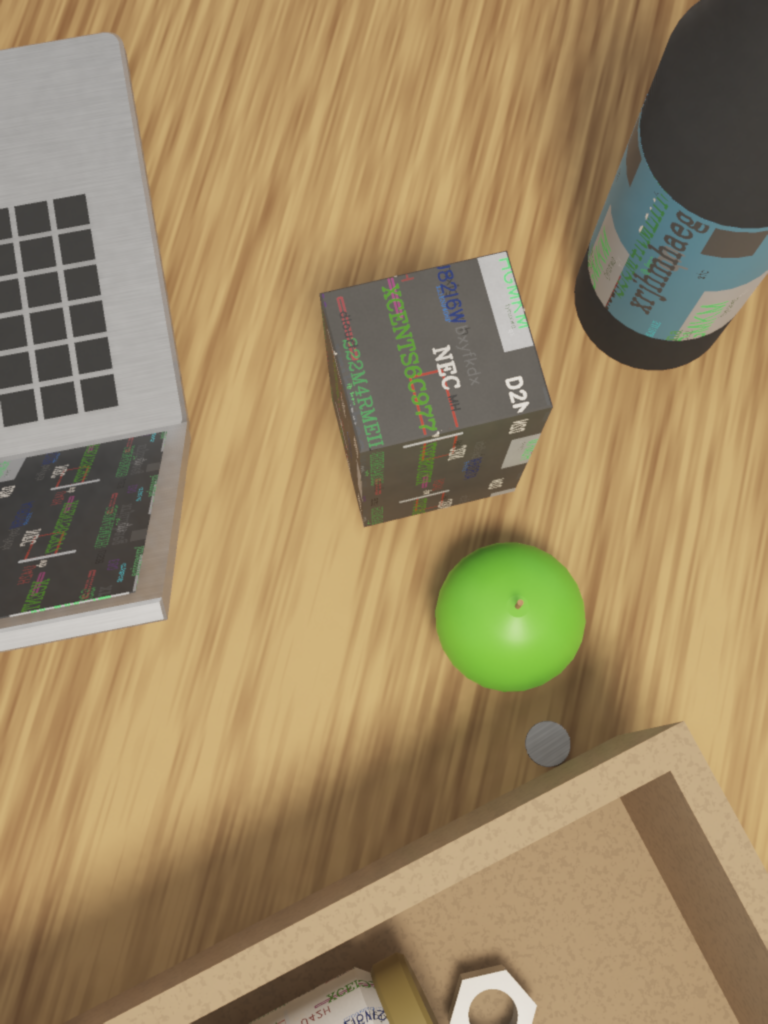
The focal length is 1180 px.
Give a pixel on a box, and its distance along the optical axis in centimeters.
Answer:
(434, 386), 43.7 centimeters

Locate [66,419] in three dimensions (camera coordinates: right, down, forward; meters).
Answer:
(-0.149, -0.043, 0.555)

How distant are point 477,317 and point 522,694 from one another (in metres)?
0.185

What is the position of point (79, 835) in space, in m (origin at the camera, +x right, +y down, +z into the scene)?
(-0.135, 0.143, 0.524)

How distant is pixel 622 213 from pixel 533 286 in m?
0.112

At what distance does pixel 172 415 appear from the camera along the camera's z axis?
556 millimetres

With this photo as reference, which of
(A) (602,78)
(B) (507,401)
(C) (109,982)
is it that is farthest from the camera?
(A) (602,78)

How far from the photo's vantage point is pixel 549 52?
2.015 feet

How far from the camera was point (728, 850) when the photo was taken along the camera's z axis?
0.408 m

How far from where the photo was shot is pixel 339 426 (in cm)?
55.5

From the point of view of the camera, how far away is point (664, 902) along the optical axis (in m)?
0.516

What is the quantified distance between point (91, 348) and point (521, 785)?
11.21 inches

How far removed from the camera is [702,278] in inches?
18.57

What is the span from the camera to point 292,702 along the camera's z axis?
0.538 meters

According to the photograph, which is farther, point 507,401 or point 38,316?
point 38,316

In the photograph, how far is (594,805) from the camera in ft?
1.350

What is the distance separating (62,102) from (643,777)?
0.429 metres

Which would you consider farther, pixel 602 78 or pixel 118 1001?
pixel 602 78
